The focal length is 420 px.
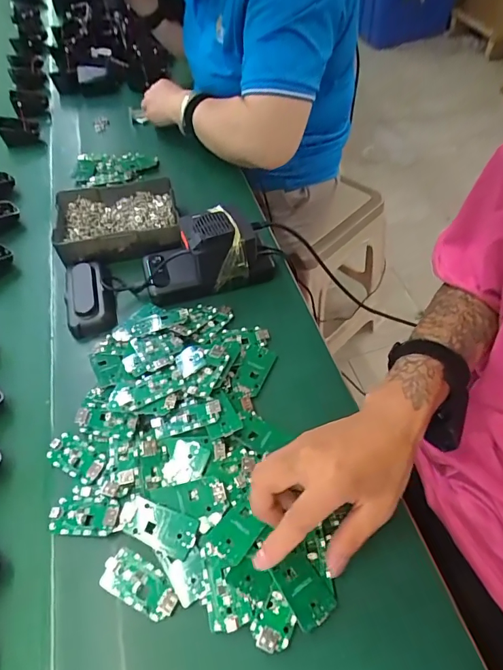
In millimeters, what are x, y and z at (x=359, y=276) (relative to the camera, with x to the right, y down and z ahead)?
(348, -187, 1356)

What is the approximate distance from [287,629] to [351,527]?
0.285 feet

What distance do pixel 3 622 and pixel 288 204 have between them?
724 millimetres

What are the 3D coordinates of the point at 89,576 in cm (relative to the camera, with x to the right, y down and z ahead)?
(-13.0, 19.3, 33.8)

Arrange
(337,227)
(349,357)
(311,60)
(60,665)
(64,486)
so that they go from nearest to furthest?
(60,665)
(64,486)
(311,60)
(337,227)
(349,357)

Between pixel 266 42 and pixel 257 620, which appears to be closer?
pixel 257 620

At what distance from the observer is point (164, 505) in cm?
35.5

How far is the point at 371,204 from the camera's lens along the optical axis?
1.001 meters

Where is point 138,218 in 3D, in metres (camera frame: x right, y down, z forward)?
(-0.153, -0.158, 0.570)

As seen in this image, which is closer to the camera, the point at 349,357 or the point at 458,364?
the point at 458,364

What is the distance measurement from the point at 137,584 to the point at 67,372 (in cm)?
23.5

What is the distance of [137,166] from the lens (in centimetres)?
69.9

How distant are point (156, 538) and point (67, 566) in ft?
0.248

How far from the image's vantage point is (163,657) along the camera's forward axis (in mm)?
326

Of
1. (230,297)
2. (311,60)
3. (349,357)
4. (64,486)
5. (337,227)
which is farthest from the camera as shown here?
(349,357)

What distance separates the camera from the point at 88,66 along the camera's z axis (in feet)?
2.871

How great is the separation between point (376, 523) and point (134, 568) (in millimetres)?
195

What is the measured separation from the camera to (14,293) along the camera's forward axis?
23.01 inches

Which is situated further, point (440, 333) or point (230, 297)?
point (230, 297)

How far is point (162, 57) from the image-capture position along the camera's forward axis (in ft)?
3.101

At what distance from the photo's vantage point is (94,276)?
1.764 ft

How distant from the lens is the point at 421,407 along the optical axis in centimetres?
34.5

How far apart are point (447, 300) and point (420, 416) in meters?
0.146
